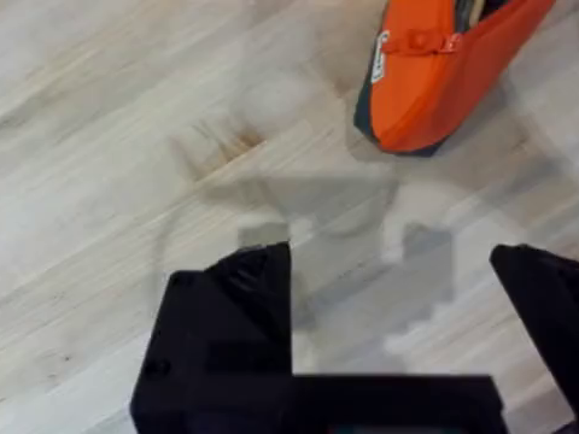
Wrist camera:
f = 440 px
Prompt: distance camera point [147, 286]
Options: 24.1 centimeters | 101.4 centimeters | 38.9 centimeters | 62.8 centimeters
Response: 38.9 centimeters

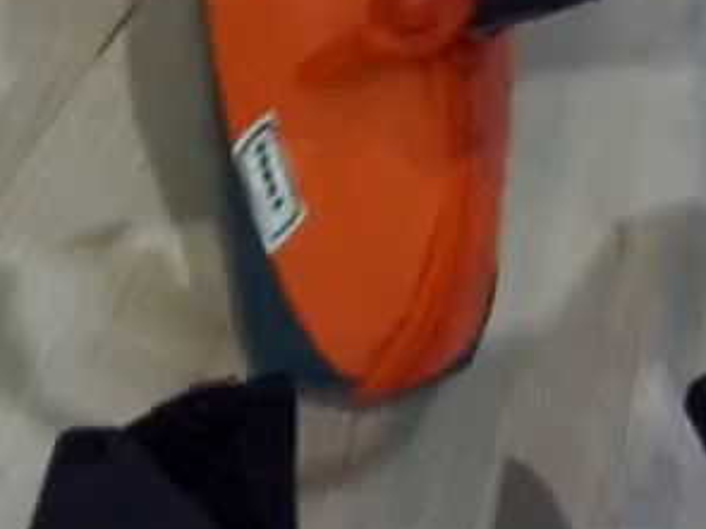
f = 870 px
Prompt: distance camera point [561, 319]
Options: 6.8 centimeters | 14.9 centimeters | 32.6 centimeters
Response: 32.6 centimeters

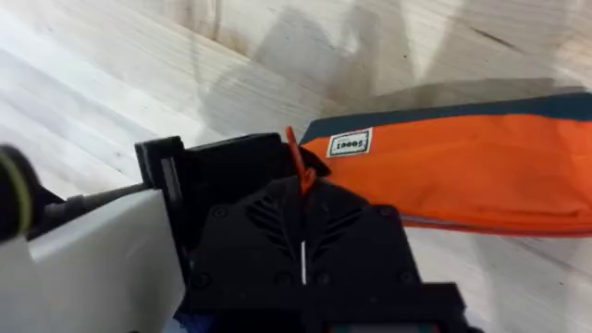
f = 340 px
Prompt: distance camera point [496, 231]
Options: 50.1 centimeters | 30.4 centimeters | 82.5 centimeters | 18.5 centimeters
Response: 18.5 centimeters

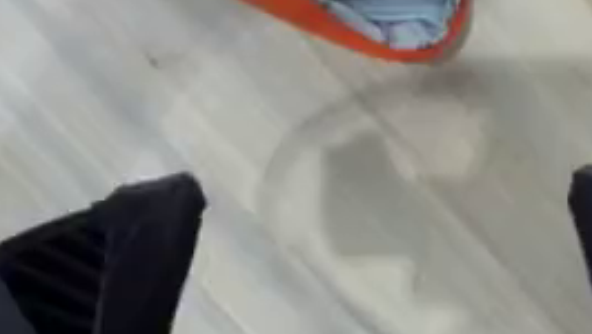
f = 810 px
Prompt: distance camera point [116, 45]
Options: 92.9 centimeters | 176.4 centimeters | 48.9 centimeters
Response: 48.9 centimeters

